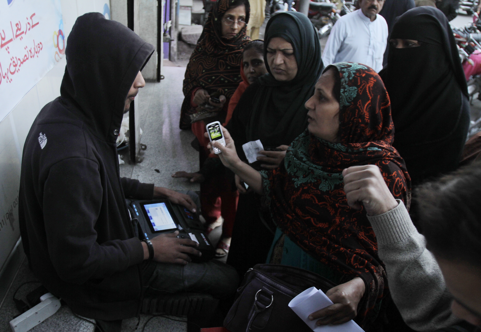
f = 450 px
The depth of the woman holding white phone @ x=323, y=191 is 1.5 m.
